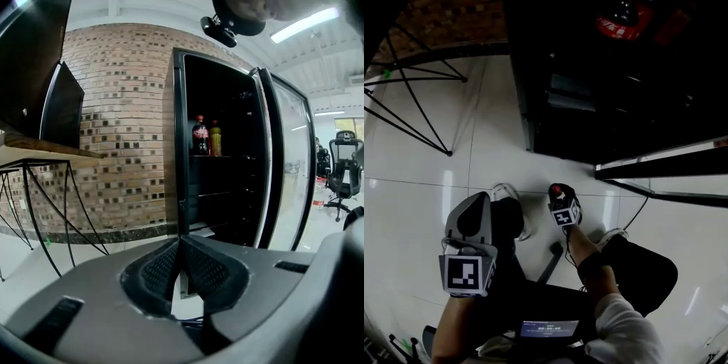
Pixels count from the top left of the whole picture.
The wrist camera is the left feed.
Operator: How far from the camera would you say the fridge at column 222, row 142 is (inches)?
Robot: 21.4 inches
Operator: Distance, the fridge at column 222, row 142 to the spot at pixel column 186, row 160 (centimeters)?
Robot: 40.0 centimeters
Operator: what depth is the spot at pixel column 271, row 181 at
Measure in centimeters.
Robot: 34.9 centimeters
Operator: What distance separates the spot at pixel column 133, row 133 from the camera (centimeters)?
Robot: 73.4 centimeters
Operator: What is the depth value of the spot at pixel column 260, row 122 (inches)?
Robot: 13.2 inches
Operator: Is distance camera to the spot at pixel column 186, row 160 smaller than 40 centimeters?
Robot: yes
